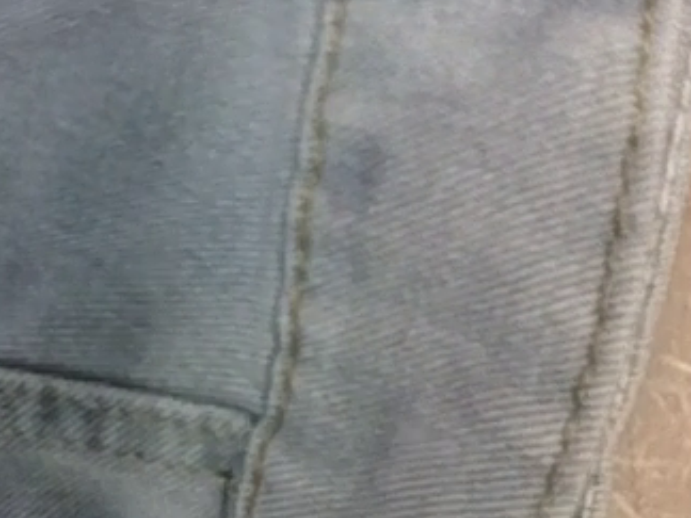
### What is the true 3D distance from the spot at (670, 425) to the spot at (303, 235)? (Unit: m)
0.060m

### What's the z-distance of the spot at (493, 435) from the camera? (Unit: m)
0.080m

### I want to know how far the spot at (570, 267) is from the camera. (Unit: m)
0.079m

### Depth reading at the spot at (689, 96)? (Unit: m)
0.080m

### Guess how far the spot at (342, 391) is from the lens. (Unit: m)
0.085m

